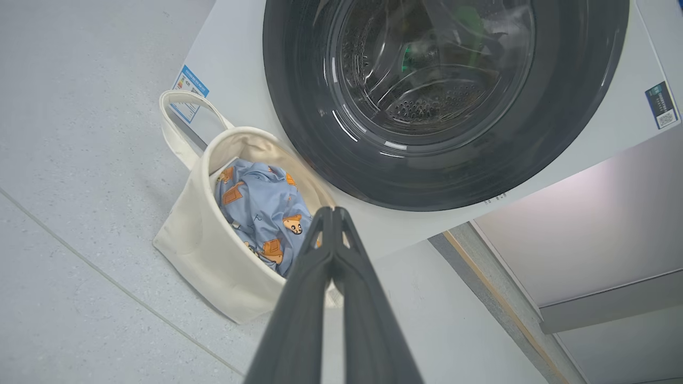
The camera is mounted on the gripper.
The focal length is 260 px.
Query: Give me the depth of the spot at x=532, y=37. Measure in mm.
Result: Around 343 mm.
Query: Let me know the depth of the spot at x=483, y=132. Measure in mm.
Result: Looks like 423 mm.
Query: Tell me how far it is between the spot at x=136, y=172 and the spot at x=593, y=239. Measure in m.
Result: My estimate is 2.176 m.
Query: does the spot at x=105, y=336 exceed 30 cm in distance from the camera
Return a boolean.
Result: True
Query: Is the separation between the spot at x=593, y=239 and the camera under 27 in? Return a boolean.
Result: False
